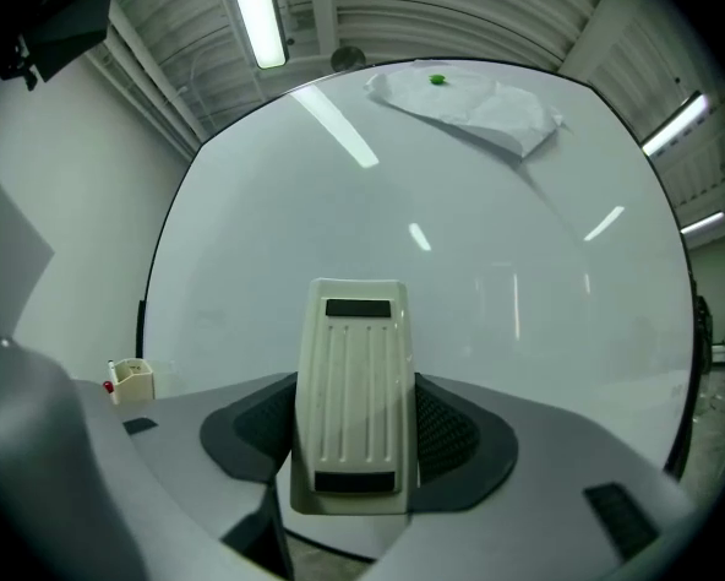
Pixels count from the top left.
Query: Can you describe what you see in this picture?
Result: Your gripper is holding a ridged off-white object with two black strips in front of a large glossy whiteboard, which has a crumpled white sheet and a small green item near its top.
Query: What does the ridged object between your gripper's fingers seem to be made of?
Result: Off-white plastic with black strips
Query: Estimate the distance from the camera to the eraser at pixel 353,380. I need it in cm.
Result: 7.9
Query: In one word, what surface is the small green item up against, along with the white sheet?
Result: Whiteboard
Query: dist the eraser at pixel 353,380 to point 437,324 (cm)?
Result: 9.6
Query: In this image, is point 282,351 over 50 centimetres away from the camera?
Result: Nope.
